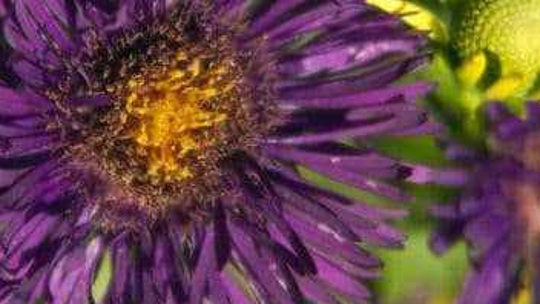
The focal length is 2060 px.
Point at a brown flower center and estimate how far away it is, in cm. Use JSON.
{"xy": [166, 117], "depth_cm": 15.5}
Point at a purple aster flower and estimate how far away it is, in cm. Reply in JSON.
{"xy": [163, 120], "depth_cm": 15.5}
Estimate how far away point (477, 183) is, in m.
0.150
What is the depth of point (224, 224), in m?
0.152
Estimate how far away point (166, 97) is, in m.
0.155
